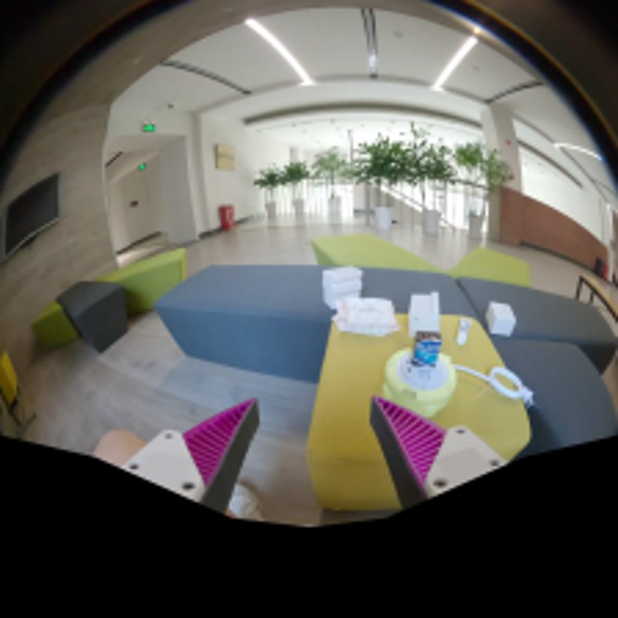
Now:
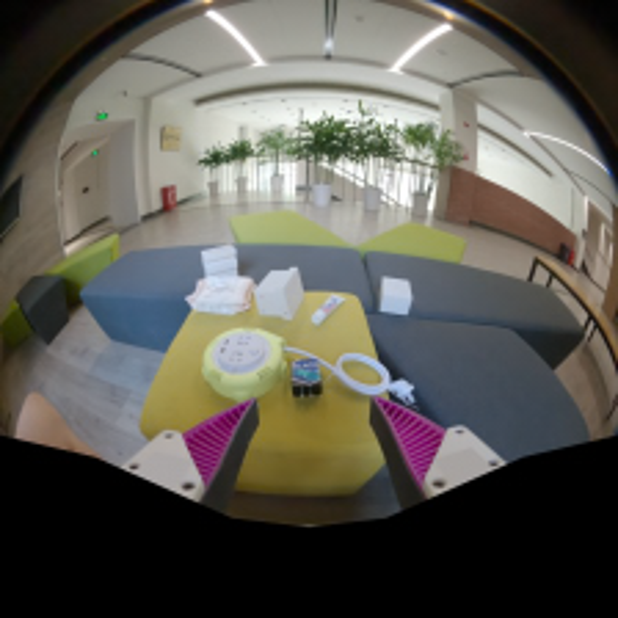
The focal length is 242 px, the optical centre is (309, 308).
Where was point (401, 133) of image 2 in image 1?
[453, 155]
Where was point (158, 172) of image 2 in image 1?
[214, 191]
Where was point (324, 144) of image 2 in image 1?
[382, 167]
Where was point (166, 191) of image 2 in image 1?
[224, 210]
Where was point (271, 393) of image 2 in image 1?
[450, 406]
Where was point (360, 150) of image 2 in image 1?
[417, 172]
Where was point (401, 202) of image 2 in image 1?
[456, 225]
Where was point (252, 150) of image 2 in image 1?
[308, 172]
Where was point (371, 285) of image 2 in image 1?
[475, 309]
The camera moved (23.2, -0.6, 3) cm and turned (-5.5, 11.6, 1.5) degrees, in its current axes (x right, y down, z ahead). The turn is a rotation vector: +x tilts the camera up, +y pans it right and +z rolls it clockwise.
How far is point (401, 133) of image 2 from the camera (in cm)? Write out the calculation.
Same point in image 1: (453, 155)
Lens distortion: too large to triangulate
Depth ≈ 310.3 cm
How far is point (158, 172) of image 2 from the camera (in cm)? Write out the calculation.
Same point in image 1: (214, 191)
Lens distortion: too large to triangulate
Depth ≈ 377.8 cm
